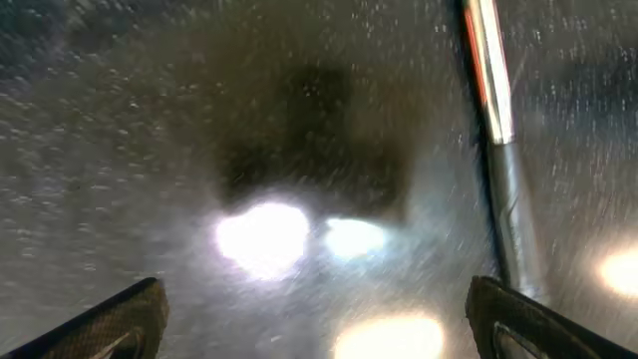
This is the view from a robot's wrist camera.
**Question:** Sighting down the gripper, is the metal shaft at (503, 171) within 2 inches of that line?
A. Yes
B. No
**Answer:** B

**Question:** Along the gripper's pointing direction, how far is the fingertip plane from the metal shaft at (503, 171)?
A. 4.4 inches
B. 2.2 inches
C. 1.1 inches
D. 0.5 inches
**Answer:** B

